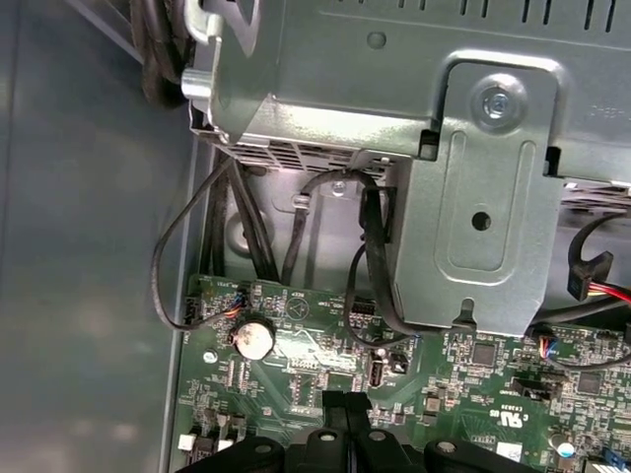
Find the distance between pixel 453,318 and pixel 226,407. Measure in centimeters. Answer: 14.6 cm
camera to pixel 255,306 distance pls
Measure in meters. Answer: 0.211 m
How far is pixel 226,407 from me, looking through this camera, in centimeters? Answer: 21.5 cm
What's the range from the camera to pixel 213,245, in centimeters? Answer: 22.3 cm
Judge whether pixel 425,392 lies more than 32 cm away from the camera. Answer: no
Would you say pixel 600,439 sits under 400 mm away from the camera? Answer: yes
